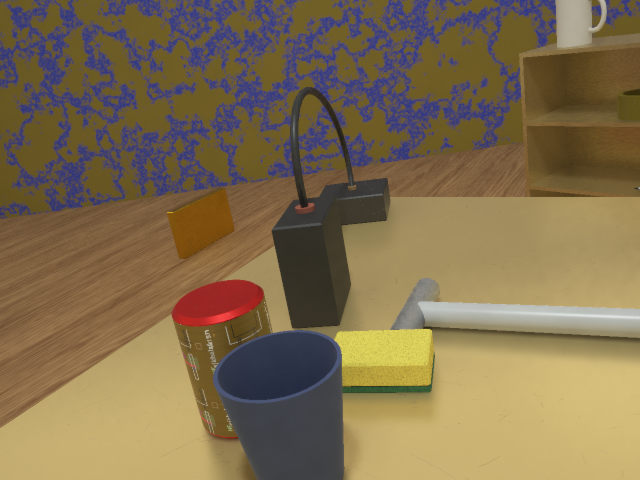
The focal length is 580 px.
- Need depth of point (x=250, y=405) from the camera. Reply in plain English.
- Maybe 35.0cm.
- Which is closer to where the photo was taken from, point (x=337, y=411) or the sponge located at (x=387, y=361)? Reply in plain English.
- Point (x=337, y=411) sits closer.
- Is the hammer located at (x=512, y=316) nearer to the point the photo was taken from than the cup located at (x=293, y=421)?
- no
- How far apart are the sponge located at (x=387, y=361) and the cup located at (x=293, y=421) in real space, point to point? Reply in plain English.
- roughly 14.8cm
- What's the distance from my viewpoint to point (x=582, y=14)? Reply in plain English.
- Approximately 122.0cm.
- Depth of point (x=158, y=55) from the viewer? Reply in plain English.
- Around 376.5cm.
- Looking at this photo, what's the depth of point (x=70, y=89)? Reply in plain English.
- I'd say 389.2cm.
